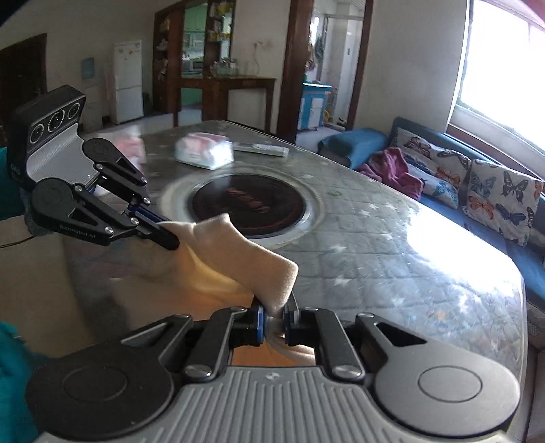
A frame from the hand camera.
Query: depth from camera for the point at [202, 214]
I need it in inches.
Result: 17.3
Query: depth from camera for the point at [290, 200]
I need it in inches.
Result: 19.7
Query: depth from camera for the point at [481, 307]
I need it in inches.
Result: 11.9
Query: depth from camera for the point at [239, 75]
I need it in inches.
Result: 92.8
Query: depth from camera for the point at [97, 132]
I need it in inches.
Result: 126.2
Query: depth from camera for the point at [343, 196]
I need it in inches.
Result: 20.9
